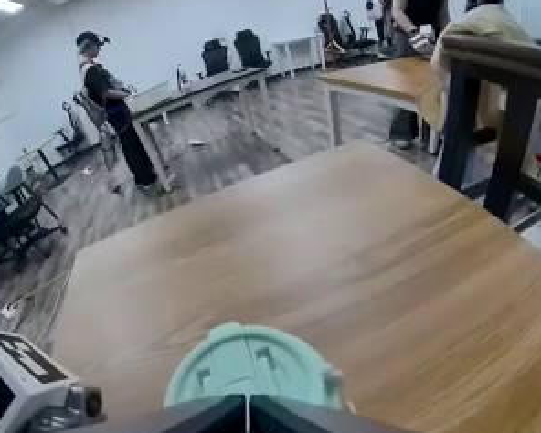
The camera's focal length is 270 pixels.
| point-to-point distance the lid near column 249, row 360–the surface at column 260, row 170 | 2.3 m. |
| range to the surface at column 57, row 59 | 3.8 m. |
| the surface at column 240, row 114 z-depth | 4.0 m. |
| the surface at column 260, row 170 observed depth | 2.4 m. |
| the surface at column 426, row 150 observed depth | 2.0 m. |
